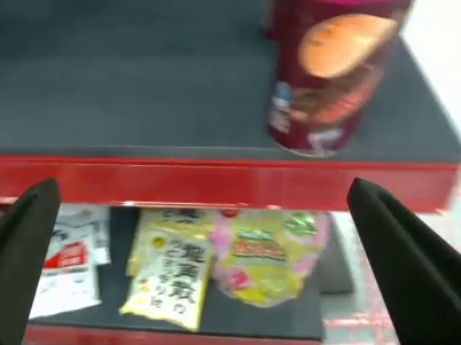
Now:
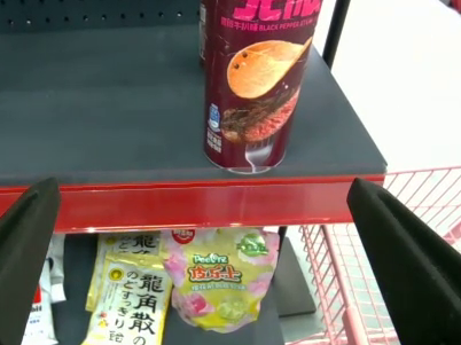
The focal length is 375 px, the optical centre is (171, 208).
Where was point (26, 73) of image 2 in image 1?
[83, 39]
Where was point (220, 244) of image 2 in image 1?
[267, 221]
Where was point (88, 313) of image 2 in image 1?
[129, 278]
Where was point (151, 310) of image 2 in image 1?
[192, 279]
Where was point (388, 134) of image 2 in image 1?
[455, 109]
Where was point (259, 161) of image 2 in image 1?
[325, 143]
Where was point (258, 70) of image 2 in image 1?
[340, 47]
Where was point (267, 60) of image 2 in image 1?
[352, 37]
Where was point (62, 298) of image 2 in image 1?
[107, 261]
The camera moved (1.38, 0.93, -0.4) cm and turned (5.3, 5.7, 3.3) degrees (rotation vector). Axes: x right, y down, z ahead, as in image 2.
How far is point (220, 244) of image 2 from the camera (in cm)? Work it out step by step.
In image 1: (267, 221)
Lens distortion: small
Without the rotation = (267, 221) rotated by (-5.3, -5.7, -3.3) degrees = (230, 251)
Disparity in x = 230 - 220 = 10 px
Pixels from centre = 230 - 171 = 59 px
Depth = (focal length × move right - pixels from centre × move ahead) / disparity = (375 × 1.38 - 59 × (-0.4)) / 10 = (517.5 - (-23.6)) / 10 = 541.1 / 10 = 54.1 cm
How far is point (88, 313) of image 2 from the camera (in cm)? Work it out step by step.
In image 1: (129, 278)
Lens distortion: small
Without the rotation = (129, 278) rotated by (-5.3, -5.7, -3.3) degrees = (95, 320)
Disparity in x = 95 - 88 = 7 px, too small to triangulate
Depth by eye ≈ 66.7 cm
